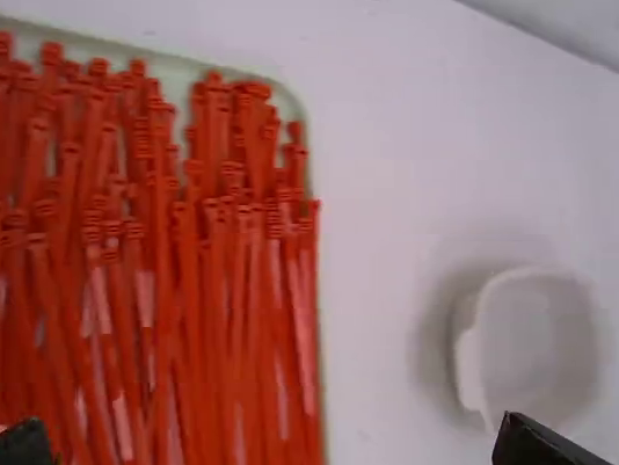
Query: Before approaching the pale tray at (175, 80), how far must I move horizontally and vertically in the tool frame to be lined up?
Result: 5.7 cm to the left / 5.9 cm up
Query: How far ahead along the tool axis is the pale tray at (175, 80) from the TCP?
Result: ~22.0 cm
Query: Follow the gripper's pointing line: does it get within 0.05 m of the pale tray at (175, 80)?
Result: no
